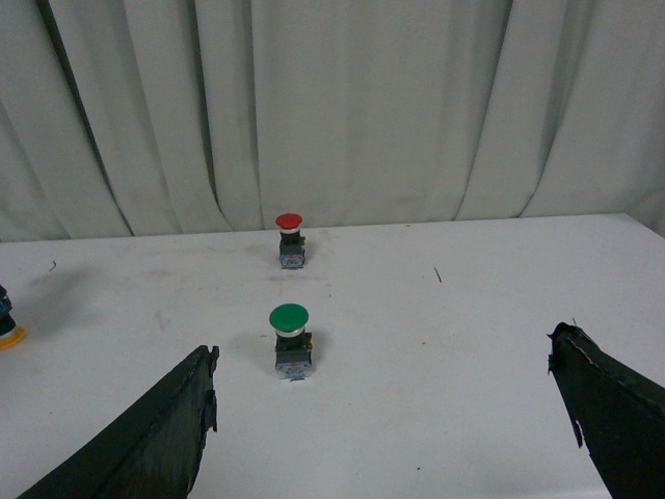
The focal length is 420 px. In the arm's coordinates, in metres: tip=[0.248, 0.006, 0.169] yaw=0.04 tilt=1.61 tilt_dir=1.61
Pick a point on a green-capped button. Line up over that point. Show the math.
Green-capped button: pixel (289, 317)
Where the gripper would land: below the image
Error right in the image ≈ -0.058 m
Error up in the image ≈ 0.251 m
Image right, in the arm's axes = (cos(yaw), sin(yaw)) = (cos(0.04), sin(0.04)) = (0.999, 0.040)
Image up, in the arm's axes = (-sin(yaw), cos(yaw)) = (-0.040, 0.999)
Move = error right * image right + error up * image up = -0.058 * (0.999, 0.040) + 0.251 * (-0.040, 0.999) = (-0.068, 0.248) m
New position = tip + move = (0.248, 0.006) + (-0.068, 0.248) = (0.180, 0.254) m
Length of the move = sqrt((-0.068)^2 + 0.248^2) = 0.257 m
Lined up to begin with (within 0.02 m)? 0.257 >= 0.02, so no
